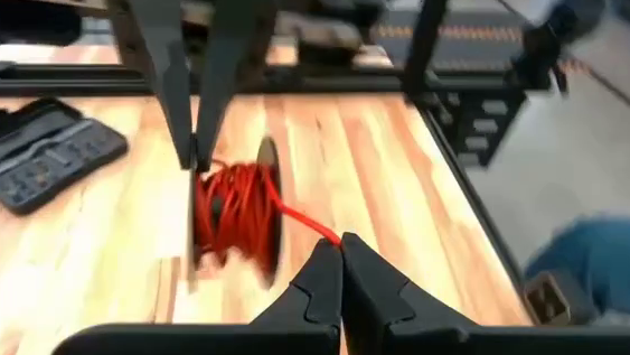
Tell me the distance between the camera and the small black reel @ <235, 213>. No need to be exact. From the lens, the small black reel @ <235, 213> is about 15 centimeters away.
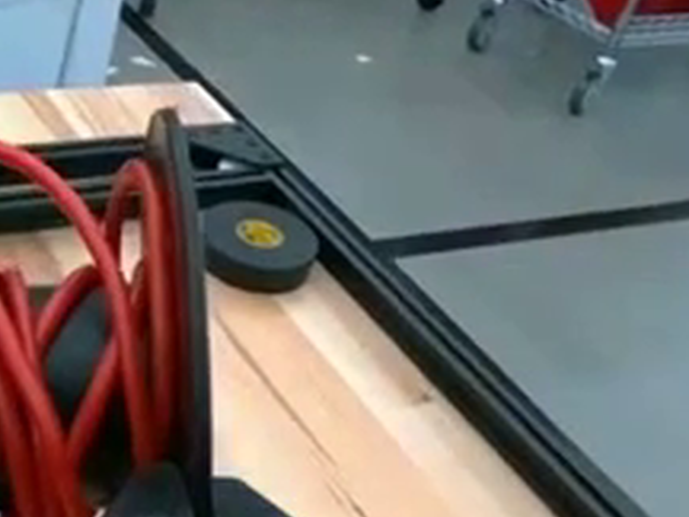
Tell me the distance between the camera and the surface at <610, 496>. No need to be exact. From the lens, the surface at <610, 496> is about 56 centimeters away.
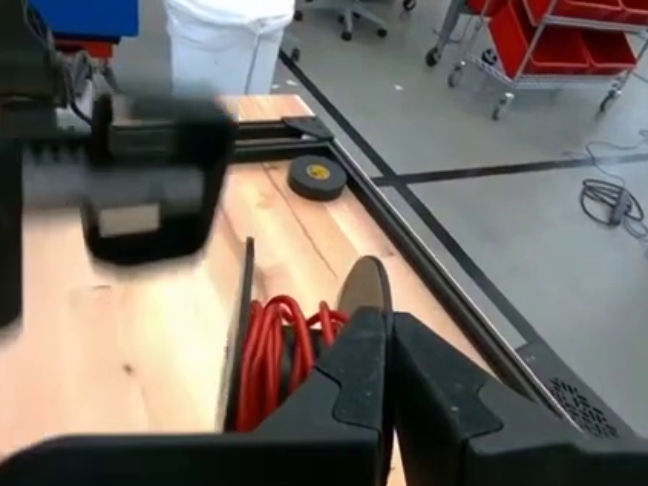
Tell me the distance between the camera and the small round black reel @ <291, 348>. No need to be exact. From the lens, the small round black reel @ <291, 348> is about 11 centimeters away.
